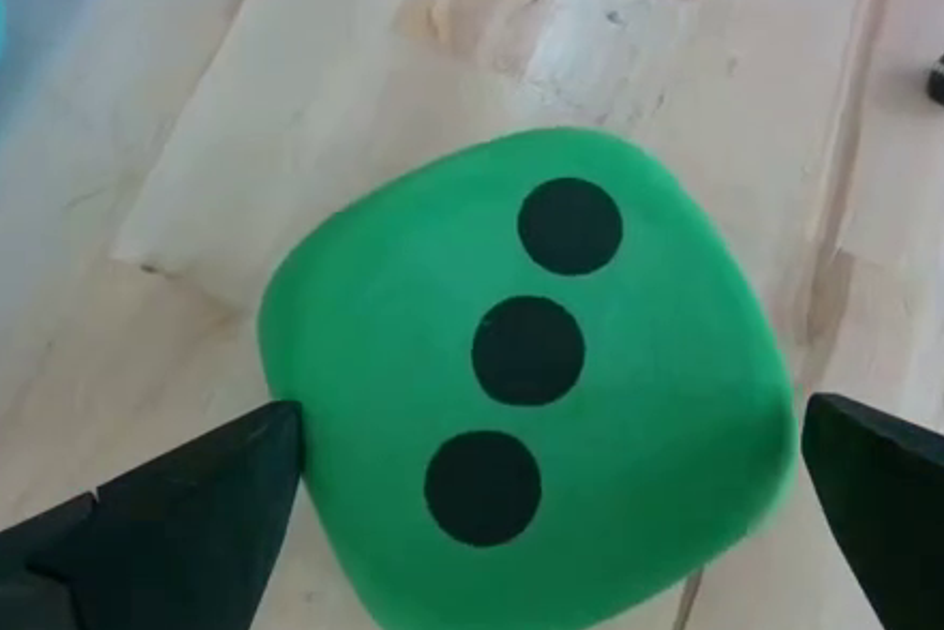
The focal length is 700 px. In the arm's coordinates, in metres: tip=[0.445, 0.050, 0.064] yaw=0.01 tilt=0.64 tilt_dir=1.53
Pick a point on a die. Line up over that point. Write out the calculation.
Die: at (529, 386)
Going straight down, the gripper lands at: (570, 438)
Error right in the image: about -0.006 m
Error up in the image: about 0.007 m
Image right, in the arm's axes = (cos(yaw), sin(yaw)) = (cos(0.01), sin(0.01)) = (1.000, 0.010)
Image up, in the arm's axes = (-sin(yaw), cos(yaw)) = (-0.010, 1.000)
Move = error right * image right + error up * image up = -0.006 * (1.000, 0.010) + 0.007 * (-0.010, 1.000) = (-0.006, 0.007) m
New position = tip + move = (0.445, 0.050) + (-0.006, 0.007) = (0.439, 0.057) m
Distance to move = sqrt((-0.006)^2 + 0.007^2) = 0.009 m
Lined up already (within 0.02 m)? 0.009 < 0.02, so yes
